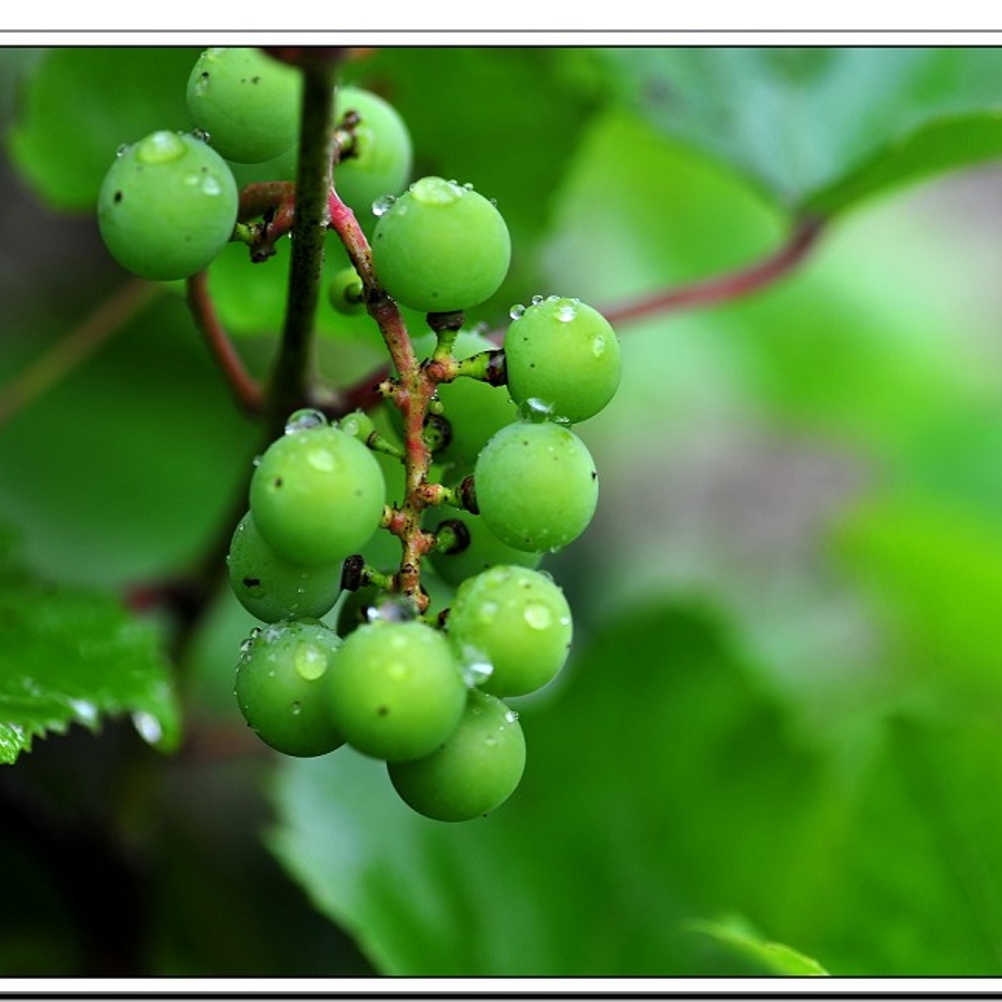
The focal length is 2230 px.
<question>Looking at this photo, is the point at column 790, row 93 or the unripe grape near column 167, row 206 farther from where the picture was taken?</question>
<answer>The point at column 790, row 93</answer>
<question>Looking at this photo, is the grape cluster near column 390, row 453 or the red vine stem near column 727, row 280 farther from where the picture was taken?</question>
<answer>The red vine stem</answer>
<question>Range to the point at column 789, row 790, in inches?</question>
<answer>Around 11.1 in</answer>
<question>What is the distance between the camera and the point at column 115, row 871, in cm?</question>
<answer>Around 25.6 cm</answer>
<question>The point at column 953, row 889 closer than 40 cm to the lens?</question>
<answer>Yes</answer>
